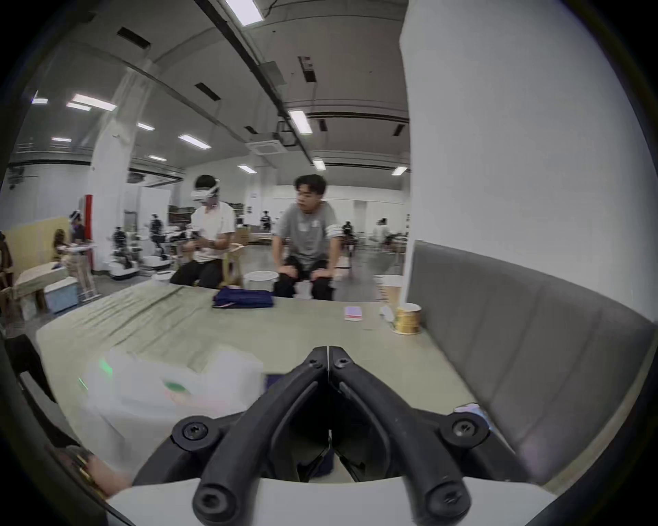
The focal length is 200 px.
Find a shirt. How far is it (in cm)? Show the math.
Position in the image: (309, 233)
Edge pixels: (289, 254), (331, 206)
Size in the image = sqrt((331 - 289)^2 + (254 - 206)^2) = 64 px
Actual size ≈ 49.7 cm
Distance from the camera = focal length * actual size / size in the image = 200 * 49.7 / 64 = 155.3 cm
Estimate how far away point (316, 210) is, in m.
1.399
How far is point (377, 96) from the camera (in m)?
3.935
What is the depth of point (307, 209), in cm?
135.8
